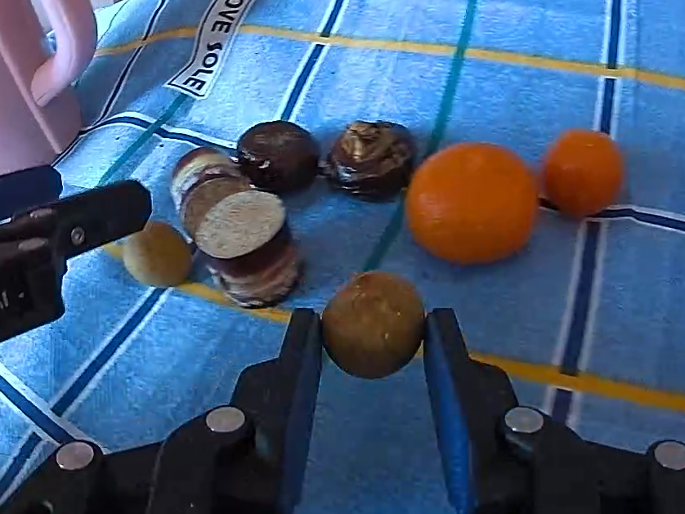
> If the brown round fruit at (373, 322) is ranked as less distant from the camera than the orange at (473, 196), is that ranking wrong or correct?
correct
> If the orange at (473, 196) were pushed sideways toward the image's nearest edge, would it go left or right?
right
